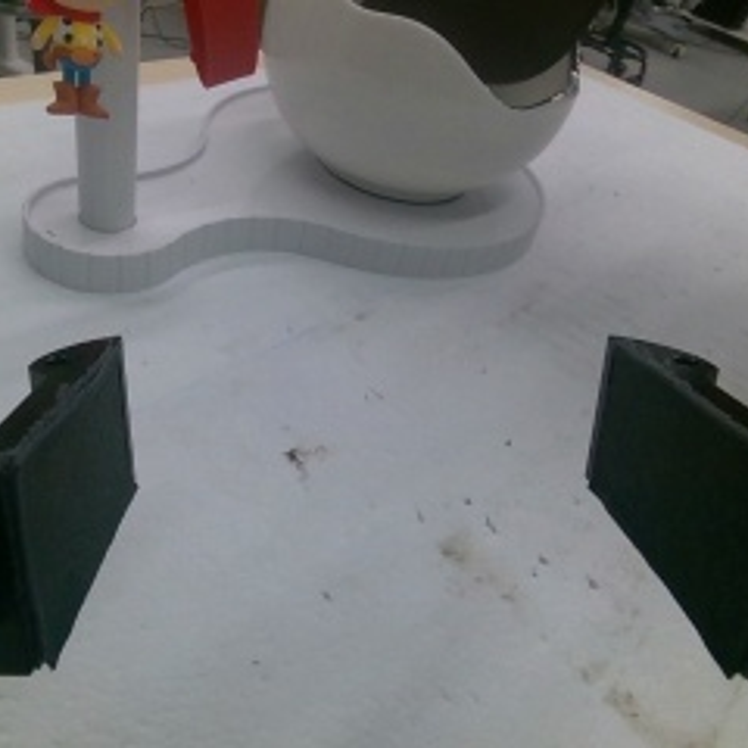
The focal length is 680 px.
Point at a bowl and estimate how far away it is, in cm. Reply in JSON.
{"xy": [419, 107], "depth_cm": 24.4}
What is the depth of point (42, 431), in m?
0.08
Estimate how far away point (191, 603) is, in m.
0.16
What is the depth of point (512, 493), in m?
0.20
